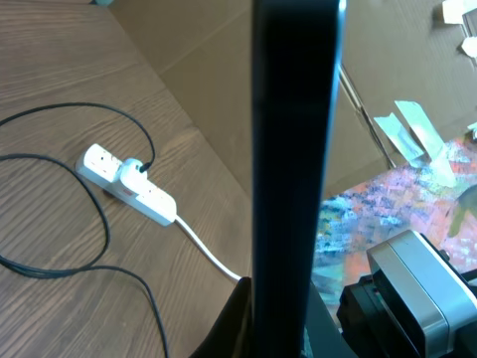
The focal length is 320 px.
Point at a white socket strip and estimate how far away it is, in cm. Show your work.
Location: (115, 174)
Opposite edges: (84, 152), (176, 209)
Size in the image = √((176 − 84)² + (209 − 152)²) = 108 px
True size ≈ 20.1 cm
Depth = focal length × true size / size in the image = 320 × 20.1 / 108 = 59.6 cm
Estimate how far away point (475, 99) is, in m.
0.881
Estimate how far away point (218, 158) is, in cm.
100.4
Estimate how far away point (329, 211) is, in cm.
110.0
